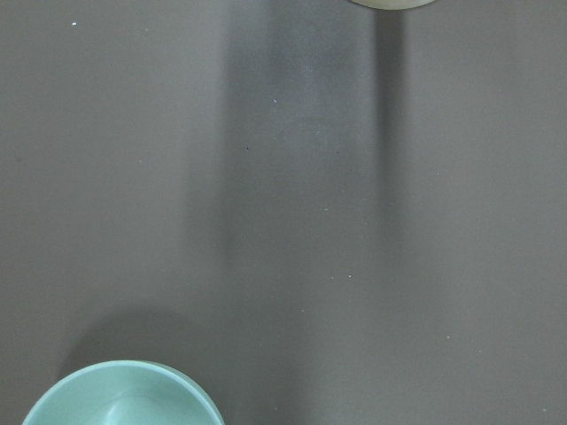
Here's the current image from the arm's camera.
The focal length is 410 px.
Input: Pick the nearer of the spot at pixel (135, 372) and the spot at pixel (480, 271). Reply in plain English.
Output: It's the spot at pixel (135, 372).
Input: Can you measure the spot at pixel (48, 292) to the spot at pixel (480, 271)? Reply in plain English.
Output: Estimated: 32.5 cm.
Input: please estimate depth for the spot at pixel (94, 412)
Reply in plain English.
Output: About 28.4 cm from the camera.
